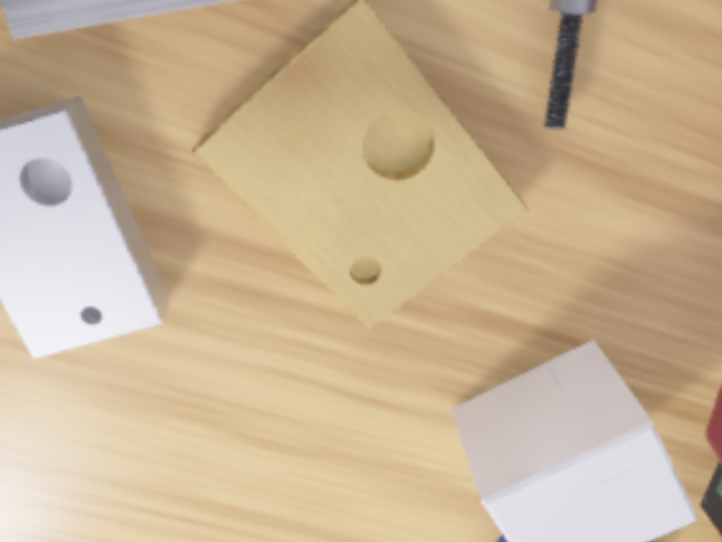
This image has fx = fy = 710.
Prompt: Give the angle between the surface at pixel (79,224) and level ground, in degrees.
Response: 0°.

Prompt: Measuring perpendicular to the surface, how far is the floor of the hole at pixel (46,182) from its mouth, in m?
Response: 0.006 metres.

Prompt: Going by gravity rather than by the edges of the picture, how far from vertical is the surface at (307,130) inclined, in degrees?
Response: 90°.

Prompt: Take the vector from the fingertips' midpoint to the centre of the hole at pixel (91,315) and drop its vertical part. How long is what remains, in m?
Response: 0.072 metres.

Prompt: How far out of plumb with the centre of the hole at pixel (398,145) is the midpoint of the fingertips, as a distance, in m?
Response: 0.023 metres.

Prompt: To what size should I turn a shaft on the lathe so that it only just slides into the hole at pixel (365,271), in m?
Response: 0.009 metres.

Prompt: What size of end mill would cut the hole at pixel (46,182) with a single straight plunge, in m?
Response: 0.013 metres.

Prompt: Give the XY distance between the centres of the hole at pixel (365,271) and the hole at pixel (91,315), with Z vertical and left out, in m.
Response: 0.077 metres.

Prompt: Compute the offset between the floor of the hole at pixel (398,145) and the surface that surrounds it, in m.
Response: 0.006 metres.

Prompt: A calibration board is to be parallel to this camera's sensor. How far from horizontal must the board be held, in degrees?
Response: 27°.

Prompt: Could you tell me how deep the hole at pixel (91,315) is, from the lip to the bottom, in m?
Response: 0.005 metres.

